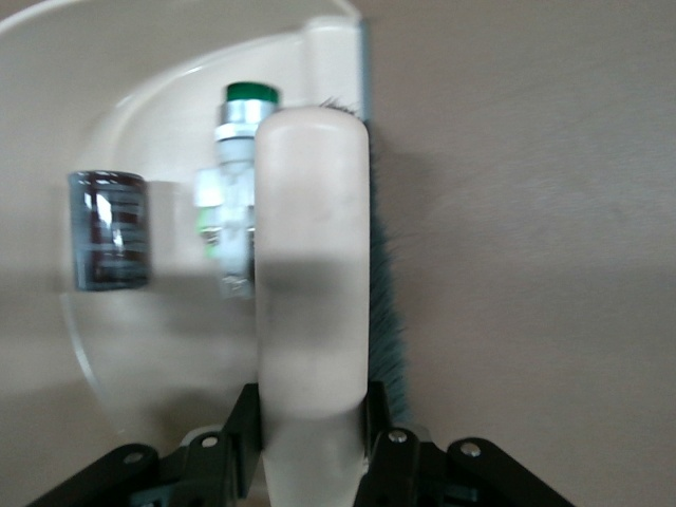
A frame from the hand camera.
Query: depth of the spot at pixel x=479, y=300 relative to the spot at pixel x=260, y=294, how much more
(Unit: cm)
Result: 3.7
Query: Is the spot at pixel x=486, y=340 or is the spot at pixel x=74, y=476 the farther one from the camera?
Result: spot at pixel x=486, y=340
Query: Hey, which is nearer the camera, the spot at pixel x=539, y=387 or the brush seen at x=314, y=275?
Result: brush seen at x=314, y=275
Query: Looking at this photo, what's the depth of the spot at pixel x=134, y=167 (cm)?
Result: 20.0
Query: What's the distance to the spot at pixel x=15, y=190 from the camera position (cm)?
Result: 19.3
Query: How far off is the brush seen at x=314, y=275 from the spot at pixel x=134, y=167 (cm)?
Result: 12.7
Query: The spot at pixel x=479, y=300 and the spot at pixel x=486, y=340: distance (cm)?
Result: 1.7
